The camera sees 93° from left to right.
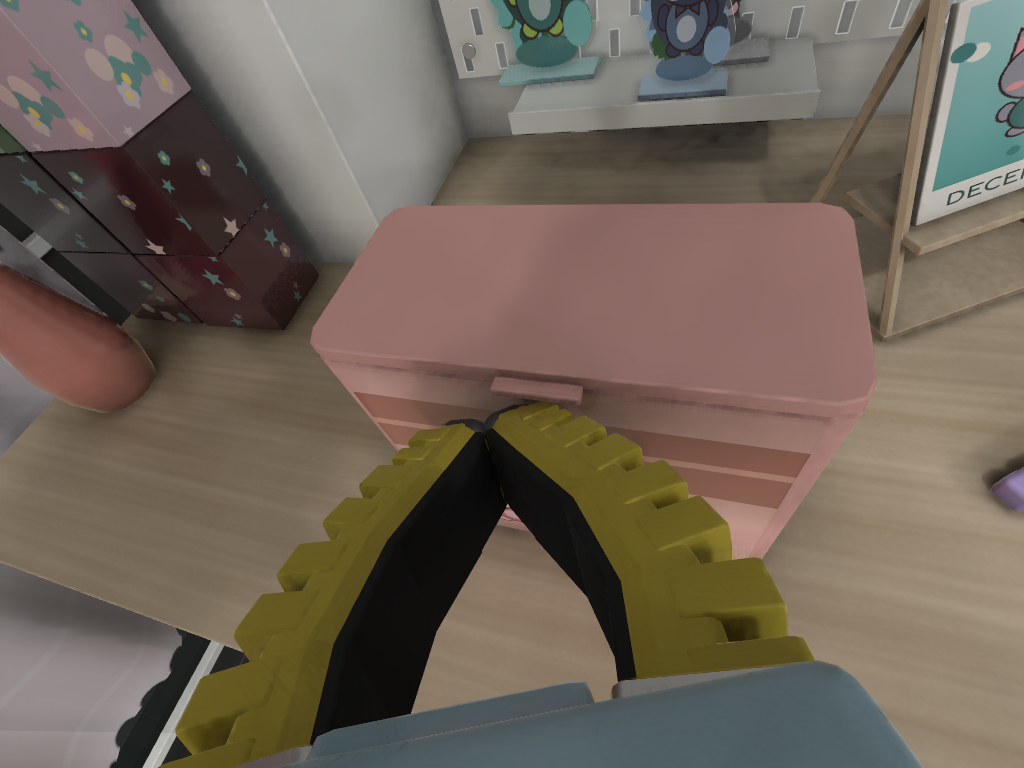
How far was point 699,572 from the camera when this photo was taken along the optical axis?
0.067 meters

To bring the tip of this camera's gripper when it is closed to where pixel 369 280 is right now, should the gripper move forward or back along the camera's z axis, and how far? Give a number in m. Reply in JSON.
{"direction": "forward", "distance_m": 0.021}

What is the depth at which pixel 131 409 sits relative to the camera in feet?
1.146

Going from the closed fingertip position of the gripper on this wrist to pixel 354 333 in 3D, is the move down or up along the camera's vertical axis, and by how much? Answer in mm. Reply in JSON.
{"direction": "up", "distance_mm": 37}

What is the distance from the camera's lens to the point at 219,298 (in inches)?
13.76

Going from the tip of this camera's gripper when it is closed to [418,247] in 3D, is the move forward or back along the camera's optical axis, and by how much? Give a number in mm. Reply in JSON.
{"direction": "forward", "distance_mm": 27}

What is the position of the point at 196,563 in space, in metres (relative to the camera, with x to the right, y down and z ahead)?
(-0.172, 0.098, 0.266)

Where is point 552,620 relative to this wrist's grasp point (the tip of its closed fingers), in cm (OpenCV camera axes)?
(2.2, 8.2, 7.5)

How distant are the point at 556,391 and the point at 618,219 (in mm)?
65

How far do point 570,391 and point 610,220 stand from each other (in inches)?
2.51

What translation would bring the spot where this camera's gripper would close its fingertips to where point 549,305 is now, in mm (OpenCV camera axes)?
(15, -44, -2)

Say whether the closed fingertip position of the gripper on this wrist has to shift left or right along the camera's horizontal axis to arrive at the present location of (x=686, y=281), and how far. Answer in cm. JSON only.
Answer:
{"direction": "right", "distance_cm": 5.2}

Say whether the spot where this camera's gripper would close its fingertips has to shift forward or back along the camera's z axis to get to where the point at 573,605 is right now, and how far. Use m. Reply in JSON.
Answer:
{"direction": "forward", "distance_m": 0.077}

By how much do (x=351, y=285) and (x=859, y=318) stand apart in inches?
5.62

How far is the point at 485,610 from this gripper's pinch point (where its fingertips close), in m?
0.116

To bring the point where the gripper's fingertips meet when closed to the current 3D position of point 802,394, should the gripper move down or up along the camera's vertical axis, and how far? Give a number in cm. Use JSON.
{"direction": "up", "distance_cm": 1.9}

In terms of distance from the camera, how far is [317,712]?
0.216 feet

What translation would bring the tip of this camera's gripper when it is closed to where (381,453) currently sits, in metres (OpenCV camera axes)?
(-0.071, 0.019, 0.145)

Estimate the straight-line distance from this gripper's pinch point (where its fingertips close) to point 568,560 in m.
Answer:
0.041

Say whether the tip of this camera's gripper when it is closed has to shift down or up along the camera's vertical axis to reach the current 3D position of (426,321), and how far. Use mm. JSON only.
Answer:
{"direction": "up", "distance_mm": 40}
